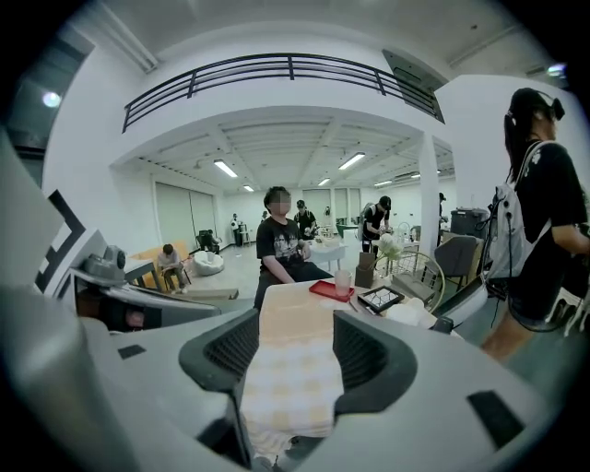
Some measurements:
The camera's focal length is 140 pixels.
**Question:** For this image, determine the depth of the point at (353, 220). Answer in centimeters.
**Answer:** 514.1 centimeters

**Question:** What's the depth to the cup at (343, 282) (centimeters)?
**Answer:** 57.0 centimeters

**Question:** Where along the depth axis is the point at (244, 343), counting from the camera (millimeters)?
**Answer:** 73 millimeters

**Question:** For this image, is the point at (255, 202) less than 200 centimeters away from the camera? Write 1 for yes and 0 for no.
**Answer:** 0

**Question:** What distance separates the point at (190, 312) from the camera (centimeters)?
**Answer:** 9.0 centimeters

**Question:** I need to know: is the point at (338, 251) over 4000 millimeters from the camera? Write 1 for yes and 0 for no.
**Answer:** 0

